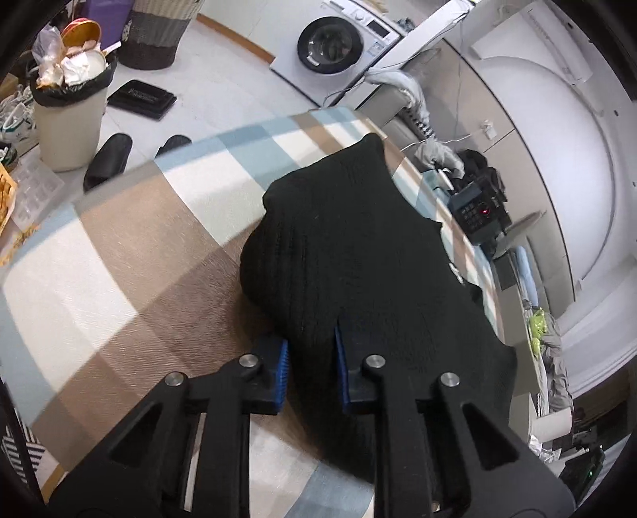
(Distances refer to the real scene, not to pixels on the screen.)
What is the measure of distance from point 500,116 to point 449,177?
1269mm

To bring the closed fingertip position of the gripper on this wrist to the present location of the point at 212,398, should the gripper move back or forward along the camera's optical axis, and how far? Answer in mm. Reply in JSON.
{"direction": "back", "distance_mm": 72}

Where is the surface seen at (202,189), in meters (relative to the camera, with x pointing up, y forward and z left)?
(0.052, 0.183, 0.089)

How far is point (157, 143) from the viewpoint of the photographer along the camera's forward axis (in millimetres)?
794

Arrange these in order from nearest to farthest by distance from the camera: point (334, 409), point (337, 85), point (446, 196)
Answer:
point (334, 409), point (446, 196), point (337, 85)

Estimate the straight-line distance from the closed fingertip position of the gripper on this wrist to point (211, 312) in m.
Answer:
0.064

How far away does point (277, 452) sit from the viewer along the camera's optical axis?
11.2 centimetres

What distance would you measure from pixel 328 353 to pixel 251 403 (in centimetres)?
4.5

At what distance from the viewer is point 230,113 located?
1.174m

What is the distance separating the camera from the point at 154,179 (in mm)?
157

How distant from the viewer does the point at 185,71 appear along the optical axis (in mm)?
1109

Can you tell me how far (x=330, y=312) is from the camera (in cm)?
11.1

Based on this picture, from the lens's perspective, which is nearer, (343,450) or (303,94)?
(343,450)

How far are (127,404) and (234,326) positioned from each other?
0.086m

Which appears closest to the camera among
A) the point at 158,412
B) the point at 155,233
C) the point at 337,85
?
the point at 158,412

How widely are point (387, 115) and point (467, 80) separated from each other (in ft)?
3.949

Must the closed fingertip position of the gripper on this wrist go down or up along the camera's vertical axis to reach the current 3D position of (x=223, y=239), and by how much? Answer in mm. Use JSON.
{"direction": "up", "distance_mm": 45}

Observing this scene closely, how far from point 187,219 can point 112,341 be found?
10.1 centimetres

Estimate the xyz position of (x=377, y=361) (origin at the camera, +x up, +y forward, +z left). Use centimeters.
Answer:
(-3.7, 7.6, -2.2)

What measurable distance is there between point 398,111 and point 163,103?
1.361 m

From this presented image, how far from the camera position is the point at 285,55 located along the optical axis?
1679mm

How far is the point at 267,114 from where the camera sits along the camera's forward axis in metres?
1.390

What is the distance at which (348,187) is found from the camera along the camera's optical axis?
210 millimetres

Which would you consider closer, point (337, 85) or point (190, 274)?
point (190, 274)

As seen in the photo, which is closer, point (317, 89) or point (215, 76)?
point (215, 76)

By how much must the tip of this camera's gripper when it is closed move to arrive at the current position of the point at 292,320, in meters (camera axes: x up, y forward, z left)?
(0.005, -0.025, 0.008)

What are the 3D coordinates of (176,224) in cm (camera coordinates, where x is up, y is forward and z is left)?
(2.1, 15.5, 9.6)
